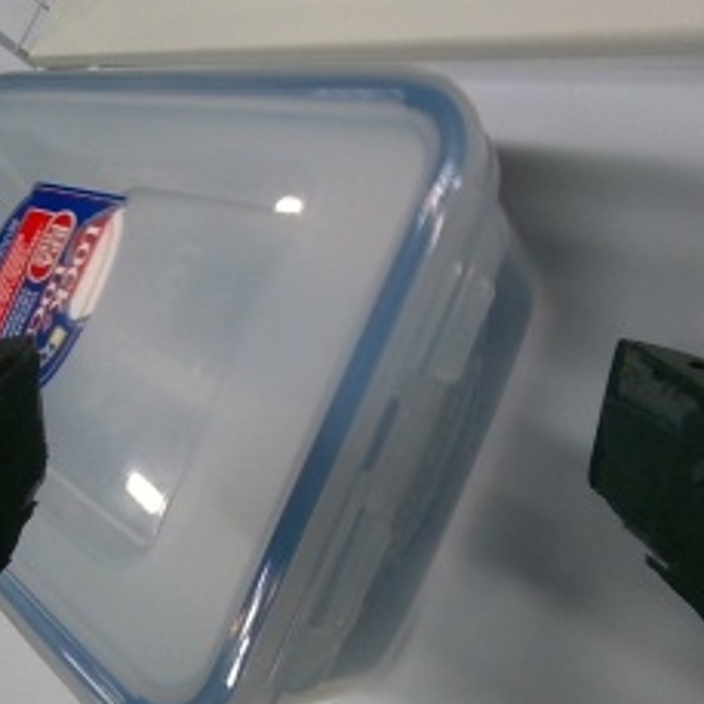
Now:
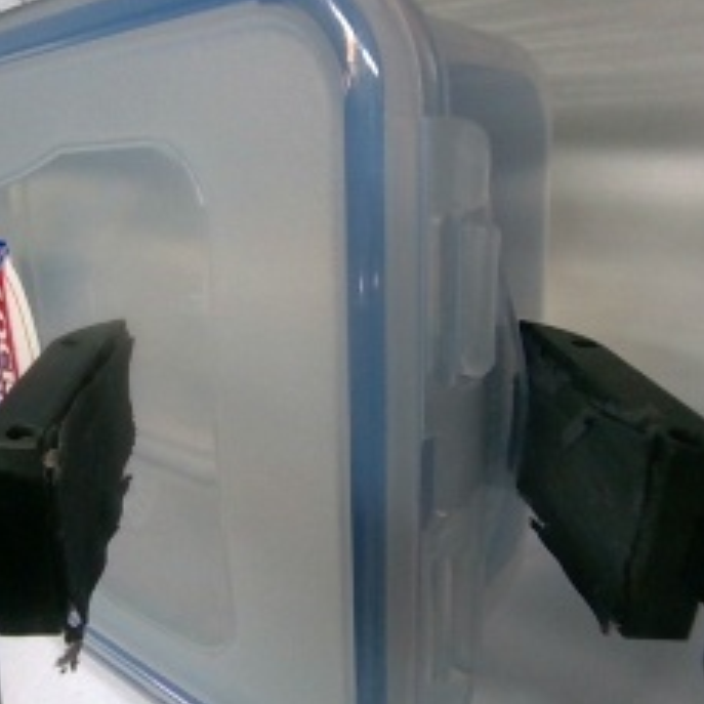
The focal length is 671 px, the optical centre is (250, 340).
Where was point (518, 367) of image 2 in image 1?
moved
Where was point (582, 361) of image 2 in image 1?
on the gripper
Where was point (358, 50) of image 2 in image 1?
moved
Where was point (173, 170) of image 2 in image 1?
moved
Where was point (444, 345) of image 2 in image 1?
moved
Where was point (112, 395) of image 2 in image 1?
on the gripper
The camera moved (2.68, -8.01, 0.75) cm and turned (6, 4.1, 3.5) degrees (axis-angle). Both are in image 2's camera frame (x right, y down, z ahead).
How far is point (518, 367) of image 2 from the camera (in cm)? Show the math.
Match in image 1: it moved, so can't triangulate
Depth by eye ≈ 9.5 cm
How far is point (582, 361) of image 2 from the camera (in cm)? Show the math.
Match in image 1: it moves with the camera, so can't triangulate
Depth by eye ≈ 8.6 cm
